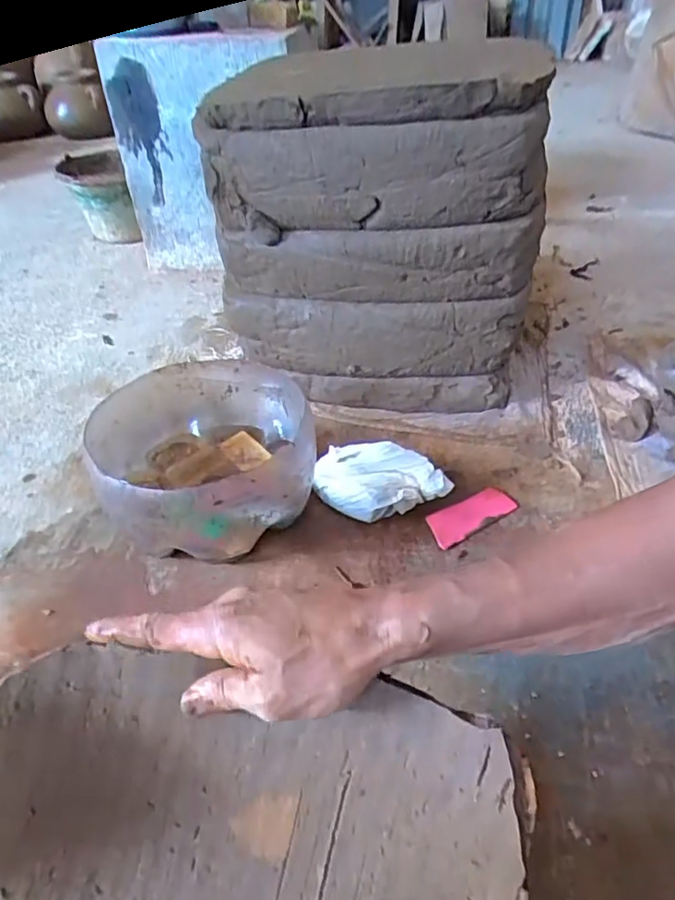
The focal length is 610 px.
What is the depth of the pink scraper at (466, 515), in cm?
70.3
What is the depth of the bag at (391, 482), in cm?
70.1
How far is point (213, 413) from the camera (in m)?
0.648
